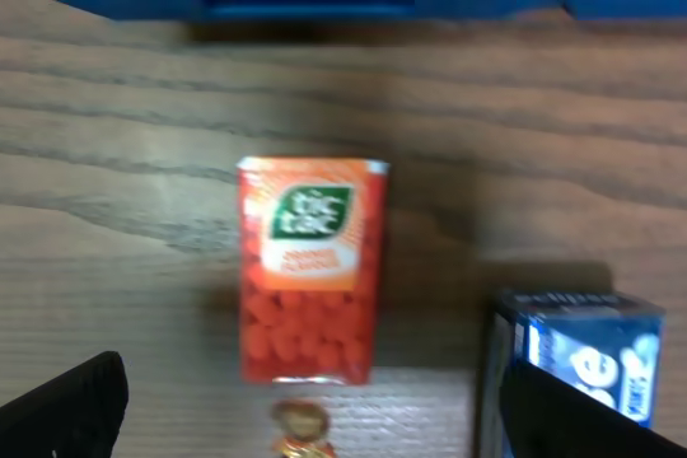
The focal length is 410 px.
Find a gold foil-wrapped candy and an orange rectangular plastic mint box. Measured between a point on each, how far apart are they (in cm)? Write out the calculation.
Gold foil-wrapped candy: pixel (303, 426), depth ~ 13.2 cm
Orange rectangular plastic mint box: pixel (311, 269), depth ~ 11.0 cm
Difference in the image plane ~ 5.3 cm
Depth difference = 13.2 - 11.0 = 2.2 cm
Total distance = sqrt(difference in the image plane**2 + depth difference**2) = sqrt(5.3**2 + 2.2**2) = 5.7 cm
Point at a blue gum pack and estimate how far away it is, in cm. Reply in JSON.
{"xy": [587, 356], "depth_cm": 10.4}
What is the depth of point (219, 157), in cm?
12.1
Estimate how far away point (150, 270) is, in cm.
12.6
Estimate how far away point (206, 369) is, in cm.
13.0
